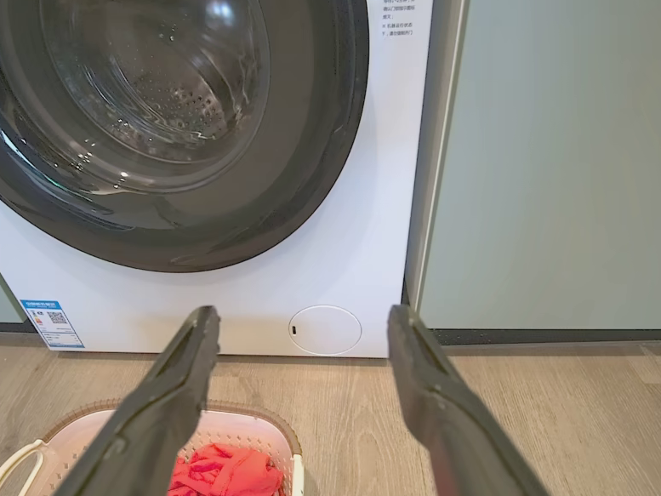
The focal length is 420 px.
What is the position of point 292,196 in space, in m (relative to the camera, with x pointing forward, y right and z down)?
(0.474, -0.044, -0.059)

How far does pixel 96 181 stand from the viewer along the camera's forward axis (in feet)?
1.642

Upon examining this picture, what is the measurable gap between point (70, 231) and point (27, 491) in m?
0.295

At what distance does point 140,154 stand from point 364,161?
273 millimetres

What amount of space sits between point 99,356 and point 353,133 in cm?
61.2

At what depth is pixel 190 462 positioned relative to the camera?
0.491 m

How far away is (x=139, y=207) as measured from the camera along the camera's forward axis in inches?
19.95

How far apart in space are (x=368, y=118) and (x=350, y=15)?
11.2cm

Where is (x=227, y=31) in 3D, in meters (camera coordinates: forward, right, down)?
(0.422, -0.106, -0.223)

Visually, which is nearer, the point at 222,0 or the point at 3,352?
the point at 222,0

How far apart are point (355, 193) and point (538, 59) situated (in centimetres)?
23.5

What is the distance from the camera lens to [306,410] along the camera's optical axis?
63.7cm

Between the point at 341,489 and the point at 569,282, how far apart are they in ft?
1.394

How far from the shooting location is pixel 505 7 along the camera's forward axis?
41.7cm

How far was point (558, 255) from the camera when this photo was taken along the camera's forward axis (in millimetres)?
589

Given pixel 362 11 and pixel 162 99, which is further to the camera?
pixel 162 99

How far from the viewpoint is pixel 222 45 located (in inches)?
16.99

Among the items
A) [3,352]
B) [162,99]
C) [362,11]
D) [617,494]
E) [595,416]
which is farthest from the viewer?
[3,352]

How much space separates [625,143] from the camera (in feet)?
1.645

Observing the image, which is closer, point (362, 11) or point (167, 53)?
point (362, 11)

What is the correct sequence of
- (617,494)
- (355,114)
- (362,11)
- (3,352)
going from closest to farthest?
1. (362,11)
2. (355,114)
3. (617,494)
4. (3,352)

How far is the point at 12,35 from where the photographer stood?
1.368ft

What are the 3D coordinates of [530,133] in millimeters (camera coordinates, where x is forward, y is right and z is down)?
(490, 225, -130)
